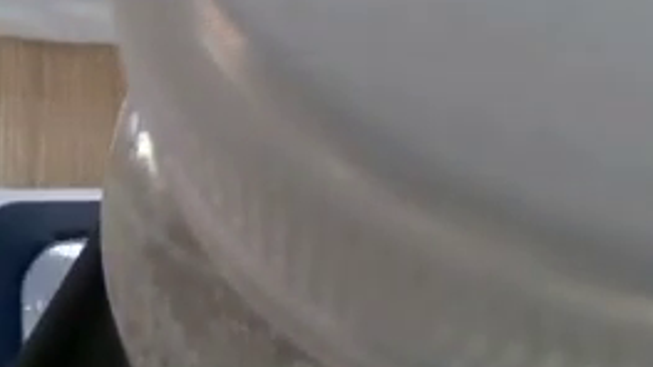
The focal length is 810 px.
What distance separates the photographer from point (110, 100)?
0.948ft

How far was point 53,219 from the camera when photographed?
19.8 centimetres

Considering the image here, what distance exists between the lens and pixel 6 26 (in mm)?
242

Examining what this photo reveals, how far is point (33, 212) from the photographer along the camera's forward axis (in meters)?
0.195

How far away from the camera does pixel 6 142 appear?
0.835 ft

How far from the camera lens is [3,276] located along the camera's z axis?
18.8 cm

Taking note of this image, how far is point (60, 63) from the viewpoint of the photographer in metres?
0.273
